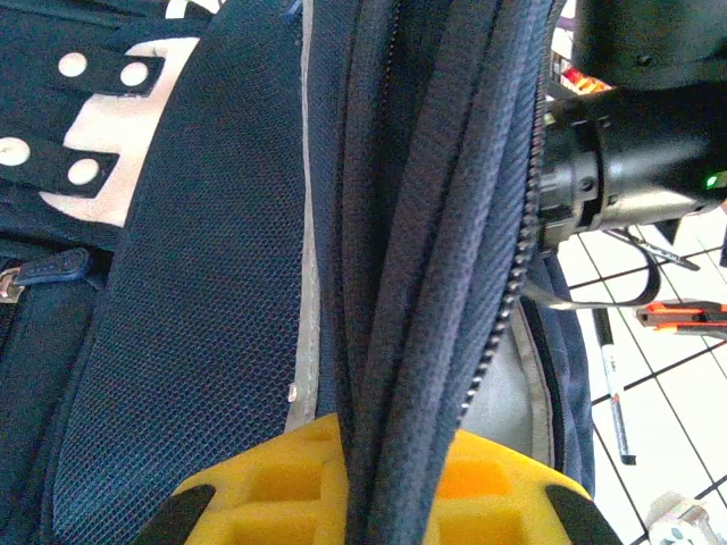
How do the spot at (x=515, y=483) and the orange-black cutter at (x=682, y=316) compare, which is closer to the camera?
the spot at (x=515, y=483)
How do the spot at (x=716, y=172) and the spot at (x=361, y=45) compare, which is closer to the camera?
the spot at (x=361, y=45)
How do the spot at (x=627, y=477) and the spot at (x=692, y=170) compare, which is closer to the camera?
the spot at (x=692, y=170)
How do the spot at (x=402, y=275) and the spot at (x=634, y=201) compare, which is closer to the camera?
the spot at (x=402, y=275)
